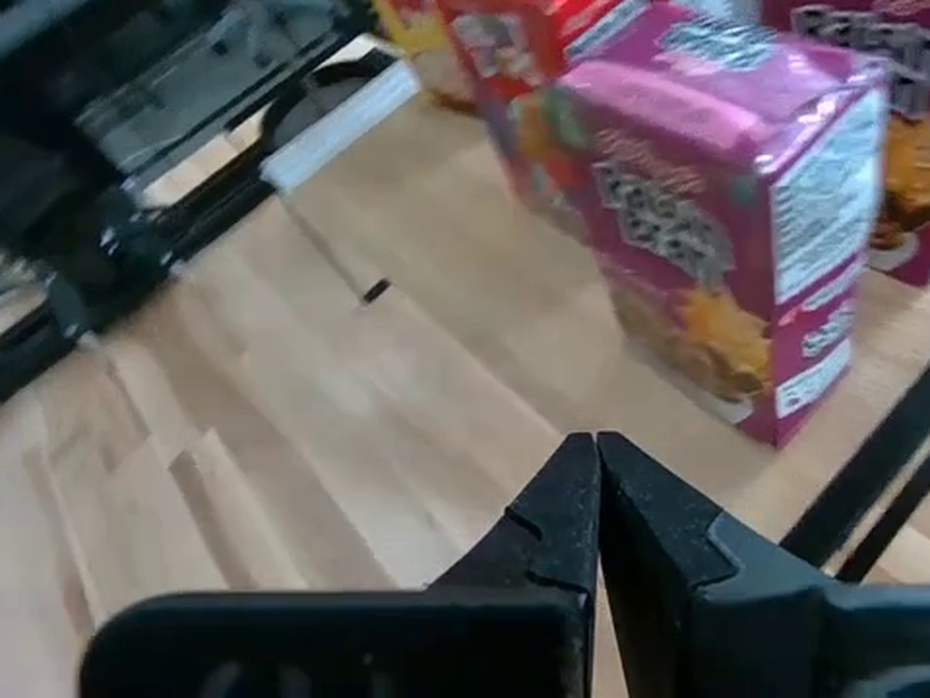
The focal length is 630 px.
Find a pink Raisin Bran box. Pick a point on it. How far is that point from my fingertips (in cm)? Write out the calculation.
Where the fingertips would meet: at (602, 456), depth ≈ 10.9 cm
Pink Raisin Bran box: at (715, 117), depth ≈ 13.3 cm
Ahead = object depth − fingertip depth = 13.3 − 10.9 = 2.4 cm
Right of the fingertips ≈ 2.7 cm
Down from the fingertips ≈ -6.8 cm
Total distance = √(ahead² + right² + down²) = √(2.4² + 2.7² + (-6.8)²) = 7.7 cm
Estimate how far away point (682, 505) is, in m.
0.076
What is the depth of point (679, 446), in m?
0.228
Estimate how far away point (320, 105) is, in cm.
54.7
